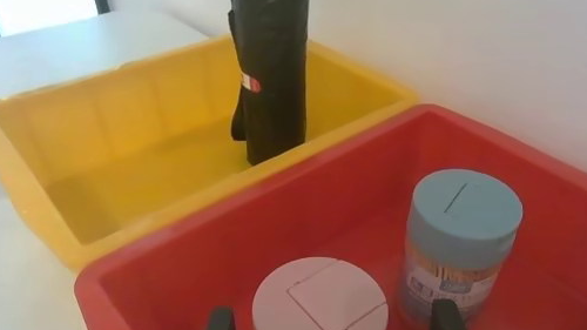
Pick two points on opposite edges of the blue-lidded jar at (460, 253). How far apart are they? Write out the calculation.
Physical size ≈ 4.3 cm
Edge pixels: (407, 243), (502, 262)
Size in the image = sqrt((502 - 407)^2 + (262 - 243)^2) = 97 px
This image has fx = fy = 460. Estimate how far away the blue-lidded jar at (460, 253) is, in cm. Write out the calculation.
Depth = focal length * physical size / size in the image = 460 * 4.3 / 97 = 20.4 cm
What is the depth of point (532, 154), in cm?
26.0
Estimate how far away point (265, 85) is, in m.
0.30
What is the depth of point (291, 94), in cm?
30.8
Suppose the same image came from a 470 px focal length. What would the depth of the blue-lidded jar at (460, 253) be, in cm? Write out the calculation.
Depth = focal length * physical size / size in the image = 470 * 4.3 / 97 = 20.8 cm
